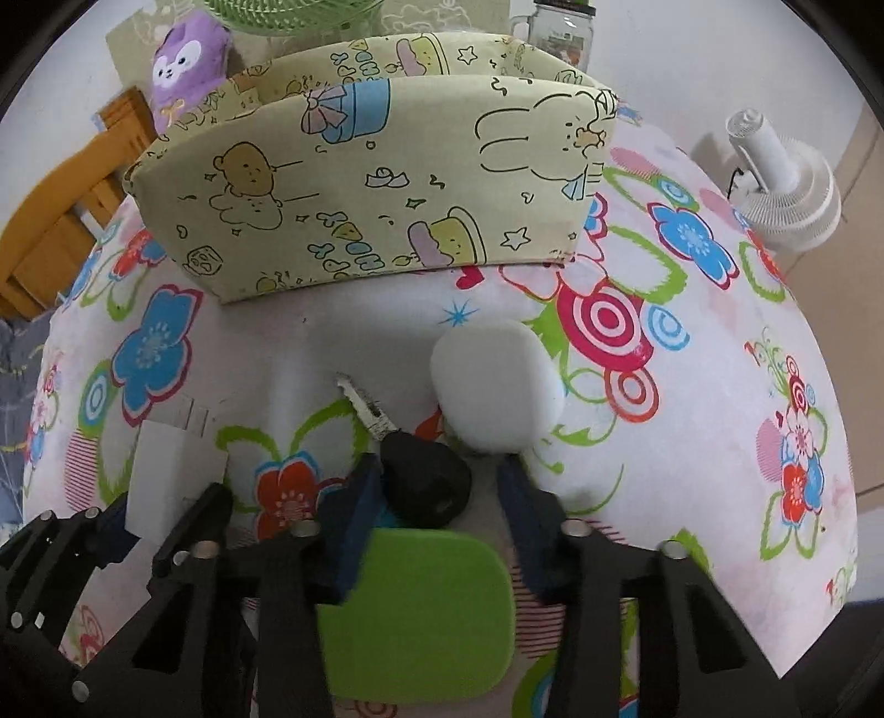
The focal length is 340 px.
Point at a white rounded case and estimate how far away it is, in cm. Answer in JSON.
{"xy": [494, 387], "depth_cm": 11.7}
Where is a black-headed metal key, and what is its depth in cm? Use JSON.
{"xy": [422, 486], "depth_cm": 11.2}
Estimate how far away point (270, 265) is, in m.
0.137
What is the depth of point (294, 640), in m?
0.043
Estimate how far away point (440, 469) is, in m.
0.116
